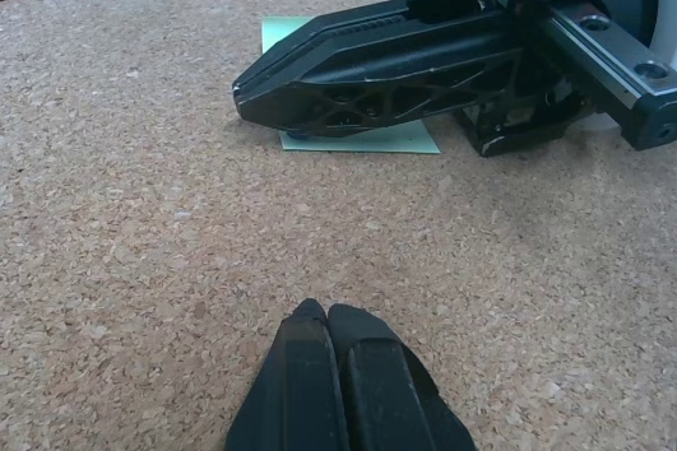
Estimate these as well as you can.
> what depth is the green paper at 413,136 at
Maybe 16.6 centimeters.
